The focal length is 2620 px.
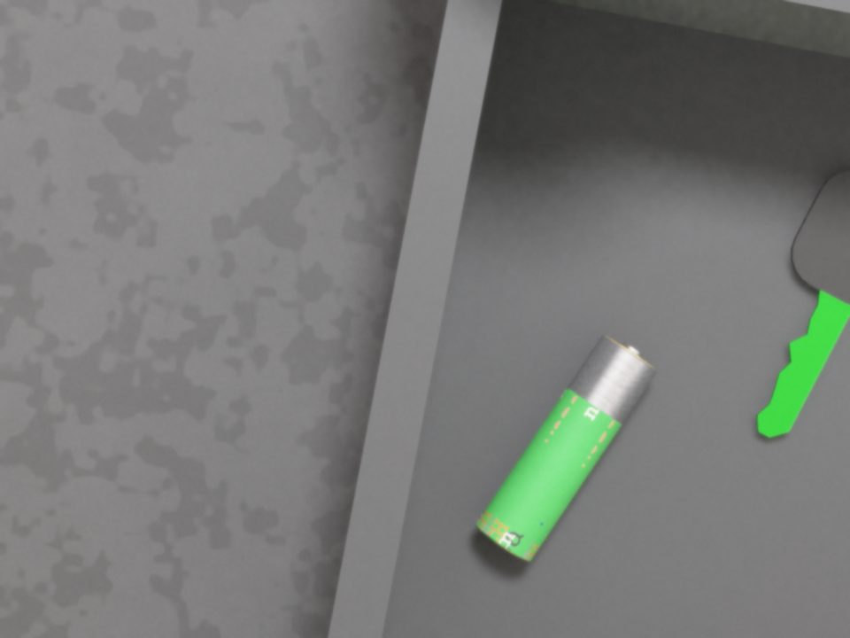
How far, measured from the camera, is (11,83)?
57.6cm

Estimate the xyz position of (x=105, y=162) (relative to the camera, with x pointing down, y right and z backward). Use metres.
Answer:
(-0.034, -0.070, -0.576)

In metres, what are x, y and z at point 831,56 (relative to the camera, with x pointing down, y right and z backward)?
(-0.057, 0.089, -0.573)

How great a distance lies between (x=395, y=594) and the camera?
57.4 cm

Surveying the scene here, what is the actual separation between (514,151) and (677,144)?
0.117ft

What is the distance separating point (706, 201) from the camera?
0.573m

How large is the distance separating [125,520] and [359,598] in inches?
3.65

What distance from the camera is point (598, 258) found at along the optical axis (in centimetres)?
57.3

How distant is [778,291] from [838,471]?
0.042 metres

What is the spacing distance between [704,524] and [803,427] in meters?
0.030

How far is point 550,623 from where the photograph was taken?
1.884 ft

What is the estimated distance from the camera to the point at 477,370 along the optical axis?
1.882 feet

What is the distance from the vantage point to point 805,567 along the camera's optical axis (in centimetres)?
57.4

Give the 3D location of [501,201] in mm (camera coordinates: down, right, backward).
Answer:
(-26, 17, -573)

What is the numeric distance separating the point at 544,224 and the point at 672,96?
0.130ft

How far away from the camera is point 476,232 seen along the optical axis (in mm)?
573

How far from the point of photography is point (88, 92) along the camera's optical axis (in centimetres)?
57.6

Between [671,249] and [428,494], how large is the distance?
0.076 metres
